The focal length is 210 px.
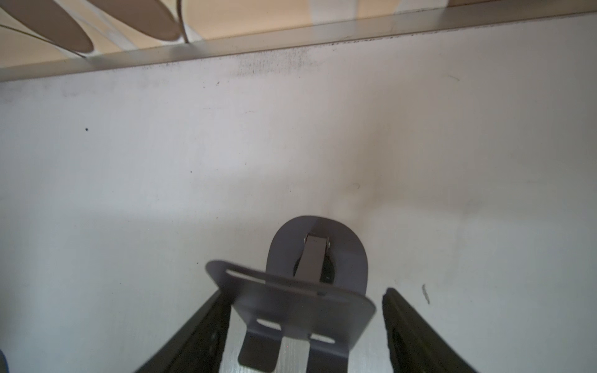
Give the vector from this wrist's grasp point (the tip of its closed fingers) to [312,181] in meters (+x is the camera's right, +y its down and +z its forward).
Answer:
(0.008, -0.052, 0.079)

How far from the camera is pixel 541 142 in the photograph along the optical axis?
146mm

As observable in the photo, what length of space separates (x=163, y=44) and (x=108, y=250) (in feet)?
0.681

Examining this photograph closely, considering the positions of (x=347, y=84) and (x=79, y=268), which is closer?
(x=347, y=84)

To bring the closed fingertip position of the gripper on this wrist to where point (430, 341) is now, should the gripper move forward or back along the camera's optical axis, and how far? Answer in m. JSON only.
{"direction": "back", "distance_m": 0.028}

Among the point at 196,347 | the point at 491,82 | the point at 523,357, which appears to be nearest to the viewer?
the point at 196,347

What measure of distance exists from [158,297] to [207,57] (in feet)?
0.726

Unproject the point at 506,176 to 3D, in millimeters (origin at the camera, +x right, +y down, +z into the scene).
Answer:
(145, -5, 148)

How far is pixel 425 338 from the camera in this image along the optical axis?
0.068 metres

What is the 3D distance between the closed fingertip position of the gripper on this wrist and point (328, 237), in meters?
0.073

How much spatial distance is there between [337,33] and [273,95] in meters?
0.079

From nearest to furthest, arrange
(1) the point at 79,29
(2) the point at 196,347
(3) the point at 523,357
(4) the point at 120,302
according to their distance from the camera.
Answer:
(2) the point at 196,347, (3) the point at 523,357, (4) the point at 120,302, (1) the point at 79,29

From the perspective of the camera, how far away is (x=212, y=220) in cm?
18.8

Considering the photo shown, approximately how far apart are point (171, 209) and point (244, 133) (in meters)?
0.097

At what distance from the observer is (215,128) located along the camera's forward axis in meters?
0.199

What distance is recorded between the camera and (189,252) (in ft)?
0.619

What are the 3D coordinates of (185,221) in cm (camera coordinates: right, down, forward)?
(-10.8, 3.2, 19.3)

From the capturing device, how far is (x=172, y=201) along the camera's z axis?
0.198m

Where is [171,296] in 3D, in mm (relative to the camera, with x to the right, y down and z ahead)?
(-117, 94, 188)

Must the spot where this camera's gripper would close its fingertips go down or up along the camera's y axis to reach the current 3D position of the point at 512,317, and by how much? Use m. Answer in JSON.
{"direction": "down", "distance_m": 0.032}

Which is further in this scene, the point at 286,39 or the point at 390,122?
the point at 286,39

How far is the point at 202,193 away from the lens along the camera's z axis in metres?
0.193

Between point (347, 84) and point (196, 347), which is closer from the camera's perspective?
point (196, 347)

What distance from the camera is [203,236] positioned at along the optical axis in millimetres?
188

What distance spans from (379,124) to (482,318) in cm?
14.6

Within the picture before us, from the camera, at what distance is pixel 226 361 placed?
0.172m

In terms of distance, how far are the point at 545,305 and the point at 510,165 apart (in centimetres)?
8.7
